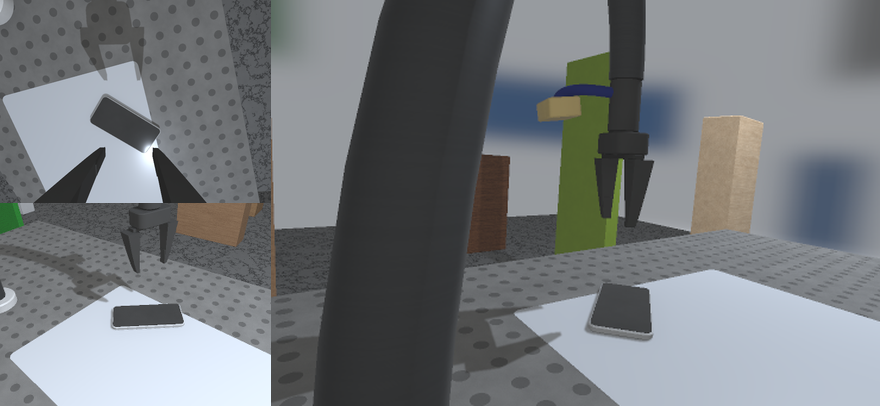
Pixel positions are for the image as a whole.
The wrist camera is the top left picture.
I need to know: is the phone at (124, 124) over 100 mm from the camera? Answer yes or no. yes
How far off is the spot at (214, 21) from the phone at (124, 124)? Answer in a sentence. The 3D distance between the phone at (124, 124) and the spot at (214, 21) comes to 291 mm.
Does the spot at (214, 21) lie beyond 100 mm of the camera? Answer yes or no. yes
